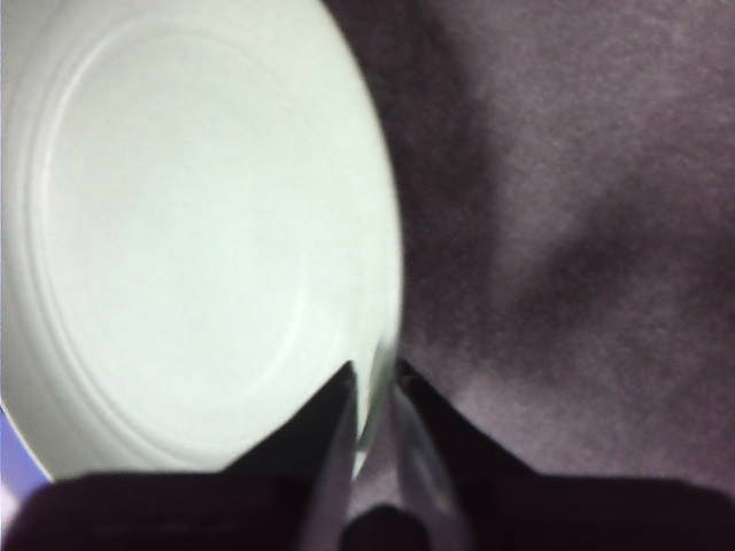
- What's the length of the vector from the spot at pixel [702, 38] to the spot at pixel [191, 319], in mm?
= 164
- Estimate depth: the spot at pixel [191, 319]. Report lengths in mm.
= 181
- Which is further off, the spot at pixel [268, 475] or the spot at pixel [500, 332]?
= spot at pixel [500, 332]
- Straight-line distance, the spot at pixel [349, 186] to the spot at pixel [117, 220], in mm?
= 99
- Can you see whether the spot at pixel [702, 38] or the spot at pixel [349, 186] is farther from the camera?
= spot at pixel [349, 186]
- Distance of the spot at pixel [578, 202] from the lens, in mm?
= 120
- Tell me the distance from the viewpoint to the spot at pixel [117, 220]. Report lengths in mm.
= 189
